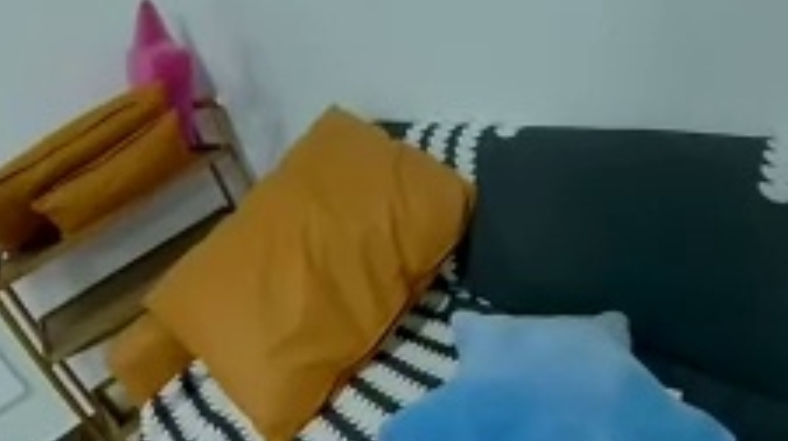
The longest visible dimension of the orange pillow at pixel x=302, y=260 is 46.6 cm.
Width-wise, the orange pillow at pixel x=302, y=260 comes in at 31.5 cm.
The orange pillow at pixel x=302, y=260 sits 79.1 cm from the camera.
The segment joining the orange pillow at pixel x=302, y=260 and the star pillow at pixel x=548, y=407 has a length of 44.0 cm.
